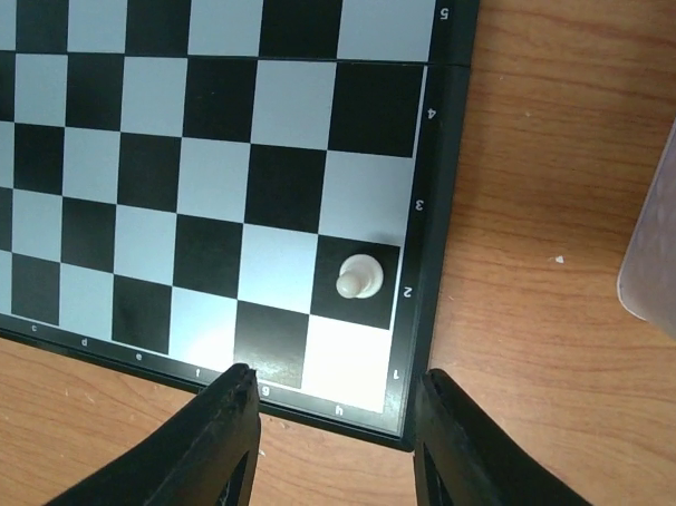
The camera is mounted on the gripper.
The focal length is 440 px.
Depth-wise, along the approach, the board @ (200, 138) lies in front of the fingers by 0.105 meters.
Lining the jaws up with the board @ (200, 138) requires a translation of 0.058 meters to the left and 0.026 meters up.
Straight-line range from the fingertips to the pawn @ (361, 272): 0.062 meters.
